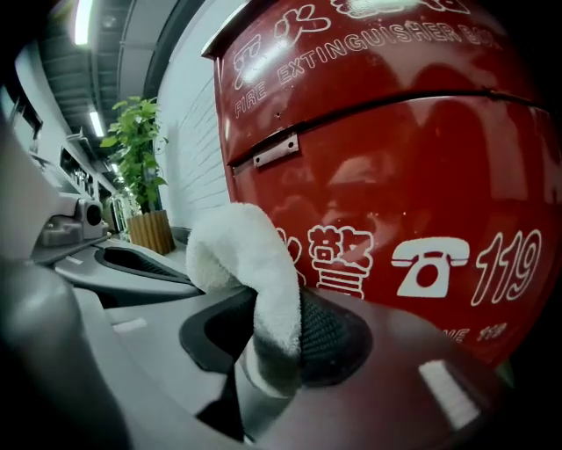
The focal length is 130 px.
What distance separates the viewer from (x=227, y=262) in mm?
87

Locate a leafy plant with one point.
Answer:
(135, 148)

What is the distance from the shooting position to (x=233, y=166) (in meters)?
0.135

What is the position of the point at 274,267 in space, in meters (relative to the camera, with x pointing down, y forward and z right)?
(0.030, 0.081, -0.004)

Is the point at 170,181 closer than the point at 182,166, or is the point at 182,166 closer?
the point at 182,166

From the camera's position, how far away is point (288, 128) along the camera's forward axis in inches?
3.26

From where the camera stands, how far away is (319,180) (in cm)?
8.3

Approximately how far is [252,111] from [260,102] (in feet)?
0.035

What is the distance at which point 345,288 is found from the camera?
0.085 meters

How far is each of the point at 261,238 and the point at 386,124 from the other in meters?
0.101

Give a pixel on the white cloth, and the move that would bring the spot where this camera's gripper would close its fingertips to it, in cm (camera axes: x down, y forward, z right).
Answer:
[249,263], offset (-2.6, -2.5, -1.3)

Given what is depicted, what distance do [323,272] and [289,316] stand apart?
0.134 ft

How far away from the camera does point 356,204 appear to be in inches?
2.85

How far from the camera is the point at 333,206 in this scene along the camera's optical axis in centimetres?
8.1

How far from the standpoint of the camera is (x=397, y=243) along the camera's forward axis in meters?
0.061

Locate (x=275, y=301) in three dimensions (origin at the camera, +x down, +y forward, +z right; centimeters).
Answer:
(5.0, 7.4, -0.3)

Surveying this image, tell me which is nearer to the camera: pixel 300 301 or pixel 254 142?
pixel 300 301

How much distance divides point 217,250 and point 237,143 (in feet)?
0.328

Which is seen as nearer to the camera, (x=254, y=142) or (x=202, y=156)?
(x=254, y=142)
